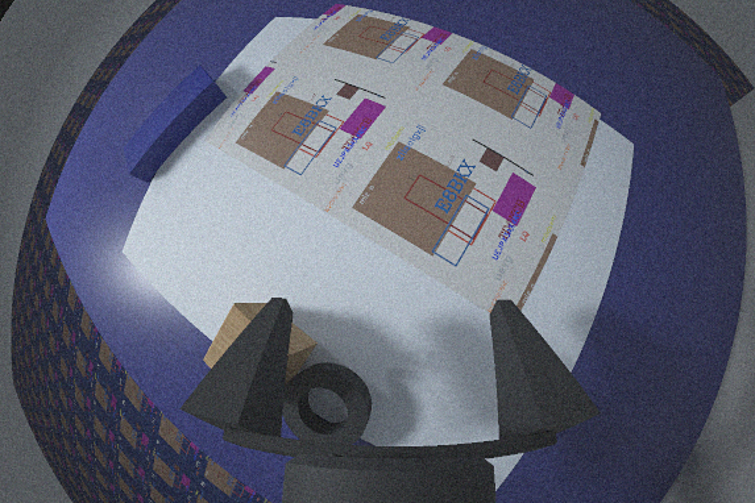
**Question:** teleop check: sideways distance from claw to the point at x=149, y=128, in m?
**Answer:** 0.240 metres to the left

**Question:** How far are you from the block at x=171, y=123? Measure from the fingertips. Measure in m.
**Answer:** 0.257 metres

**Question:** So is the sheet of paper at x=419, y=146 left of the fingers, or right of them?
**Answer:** Right

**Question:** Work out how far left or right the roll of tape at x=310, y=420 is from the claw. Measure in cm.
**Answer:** 5.2 centimetres to the left

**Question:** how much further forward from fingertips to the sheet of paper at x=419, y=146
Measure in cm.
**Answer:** 11.5 centimetres

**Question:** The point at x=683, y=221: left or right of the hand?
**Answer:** Right

